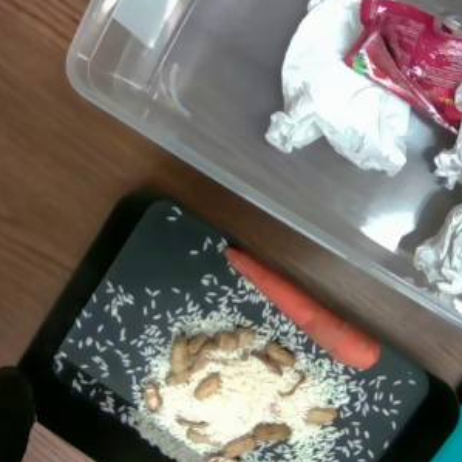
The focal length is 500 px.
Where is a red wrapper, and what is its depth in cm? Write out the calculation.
Position in the image: (422, 56)
Edge pixels: (431, 117), (461, 28)
Size in pixels = √((461 − 431)² + (117 − 28)²) = 94 px
Real size ≈ 6.1 cm
Depth = focal length × real size ÷ size in pixels = 500 × 6.1 ÷ 94 = 32.4 cm
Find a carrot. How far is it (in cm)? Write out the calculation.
Position in the image: (351, 346)
Edge pixels: (230, 263), (374, 363)
Size in pixels = √((374 − 230)² + (363 − 263)²) = 175 px
Real size ≈ 12.1 cm
Depth = focal length × real size ÷ size in pixels = 500 × 12.1 ÷ 175 = 34.6 cm
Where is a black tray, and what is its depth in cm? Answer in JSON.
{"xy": [152, 226], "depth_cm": 37.3}
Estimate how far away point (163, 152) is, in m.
0.372
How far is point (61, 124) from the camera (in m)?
0.375
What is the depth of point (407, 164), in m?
0.356
